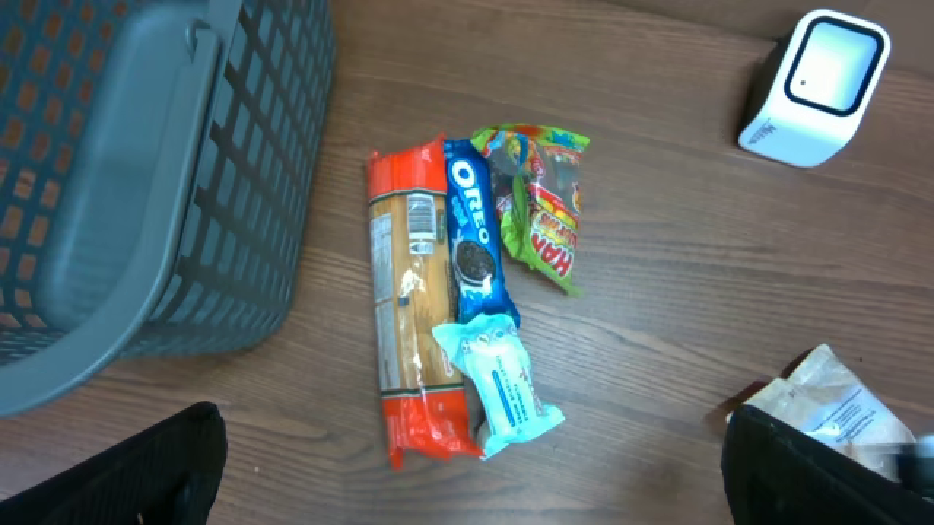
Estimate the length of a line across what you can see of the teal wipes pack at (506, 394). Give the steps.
Real span ≈ 11.1 cm
Edges: (475, 318), (525, 440)
Span in the image = sqrt((525 - 475)^2 + (440 - 318)^2) = 132 px
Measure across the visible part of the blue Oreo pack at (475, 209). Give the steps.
Real span ≈ 17.4 cm
Edges: (467, 141), (488, 314)
Span in the image = sqrt((488 - 467)^2 + (314 - 141)^2) = 174 px
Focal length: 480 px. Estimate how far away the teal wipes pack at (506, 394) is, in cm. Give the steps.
Depth = focal length * real span / span in the image = 480 * 11.1 / 132 = 40.4 cm
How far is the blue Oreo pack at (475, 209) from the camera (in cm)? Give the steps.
Depth = focal length * real span / span in the image = 480 * 17.4 / 174 = 48.0 cm
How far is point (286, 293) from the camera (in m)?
0.419
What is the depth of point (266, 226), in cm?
34.3
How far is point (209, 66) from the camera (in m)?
0.225
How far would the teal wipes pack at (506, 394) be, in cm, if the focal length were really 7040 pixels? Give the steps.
Depth = focal length * real span / span in the image = 7040 * 11.1 / 132 = 592.0 cm
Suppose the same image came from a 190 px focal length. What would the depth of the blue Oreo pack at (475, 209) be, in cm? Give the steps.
Depth = focal length * real span / span in the image = 190 * 17.4 / 174 = 19.0 cm
